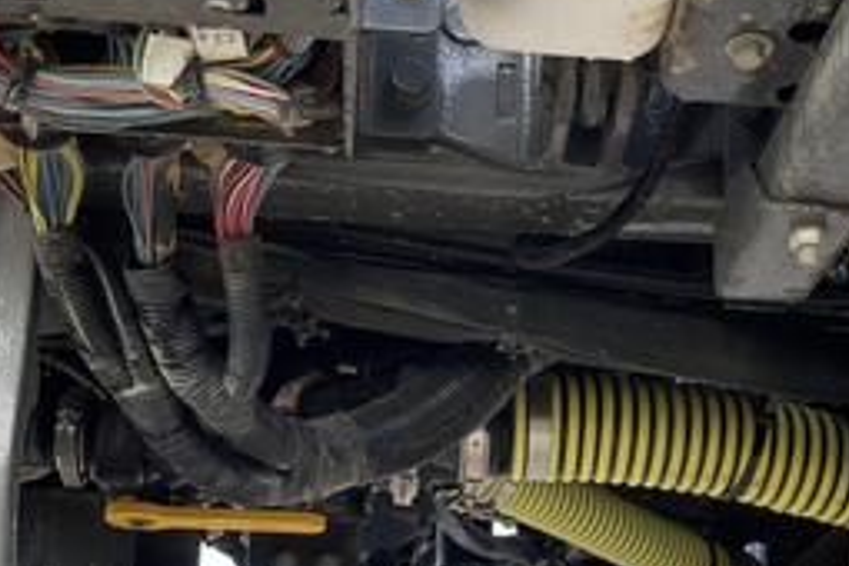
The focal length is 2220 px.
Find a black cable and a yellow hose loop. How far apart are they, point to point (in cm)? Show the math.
Black cable: pixel (650, 178), depth ~ 170.9 cm
Yellow hose loop: pixel (620, 534), depth ~ 239.9 cm
Offset in the image plane ~ 31.6 cm
Depth offset = 239.9 - 170.9 = 69.0 cm
Straight-line distance = sqrt(offset in the image plane**2 + depth offset**2) = sqrt(31.6**2 + 69.0**2) = 75.9 cm
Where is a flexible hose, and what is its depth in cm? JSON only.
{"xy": [714, 447], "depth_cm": 214.2}
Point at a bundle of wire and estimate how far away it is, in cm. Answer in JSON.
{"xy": [54, 88], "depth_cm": 154.5}
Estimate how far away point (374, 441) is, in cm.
194.5
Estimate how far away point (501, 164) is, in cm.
169.4
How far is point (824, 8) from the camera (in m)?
1.478
